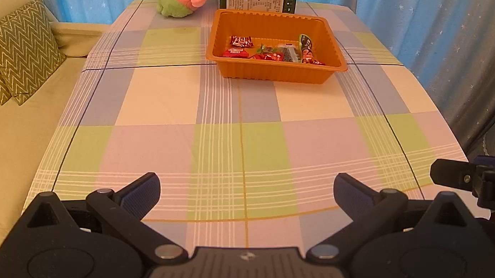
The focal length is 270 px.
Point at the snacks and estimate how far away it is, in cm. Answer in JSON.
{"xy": [272, 51], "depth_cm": 59.1}
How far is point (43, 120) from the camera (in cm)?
83.3
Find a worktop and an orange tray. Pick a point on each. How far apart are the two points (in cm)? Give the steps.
Worktop: at (240, 135), depth ≈ 43.5 cm
Orange tray: at (272, 74), depth ≈ 52.3 cm
Gap in the image plane ≈ 12.7 cm
Depth gap = 52.3 − 43.5 = 8.8 cm
Total distance = √(gap in the image plane² + depth gap²) = √(12.7² + 8.8²) = 15.5 cm
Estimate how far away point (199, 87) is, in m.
0.513
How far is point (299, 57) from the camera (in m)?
0.567
